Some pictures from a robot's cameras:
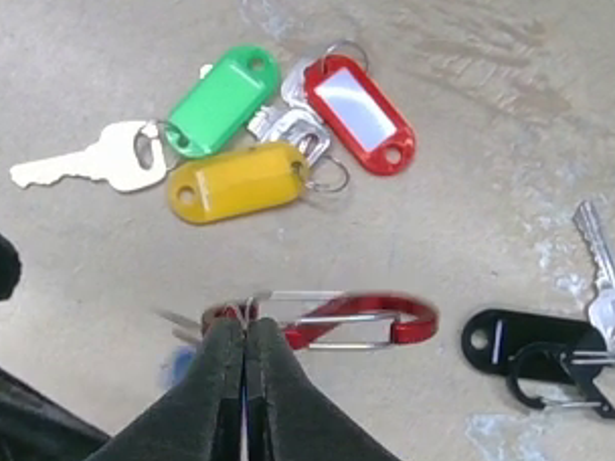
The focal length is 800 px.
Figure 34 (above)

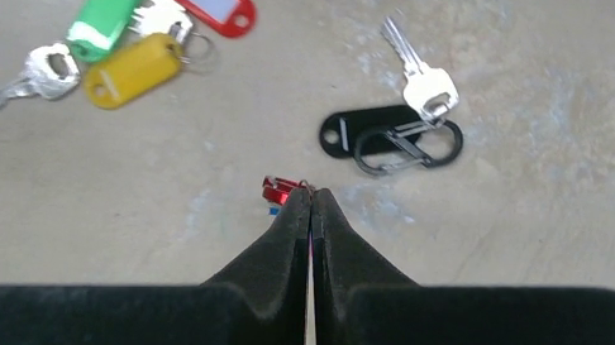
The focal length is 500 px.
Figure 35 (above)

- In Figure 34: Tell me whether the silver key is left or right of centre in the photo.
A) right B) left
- B
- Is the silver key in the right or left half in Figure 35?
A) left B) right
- A
